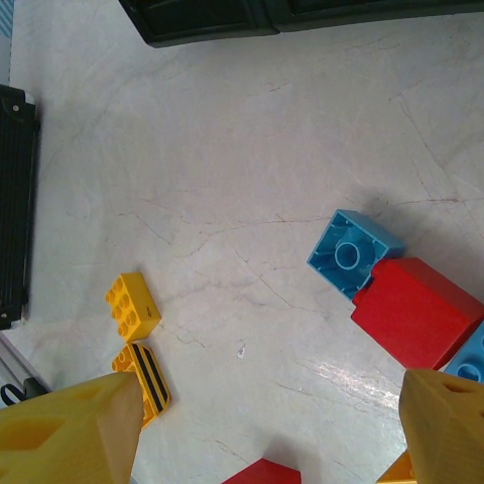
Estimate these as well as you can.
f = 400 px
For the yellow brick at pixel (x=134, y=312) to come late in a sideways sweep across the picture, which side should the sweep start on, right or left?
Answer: right
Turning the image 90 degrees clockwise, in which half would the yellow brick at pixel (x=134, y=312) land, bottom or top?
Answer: top
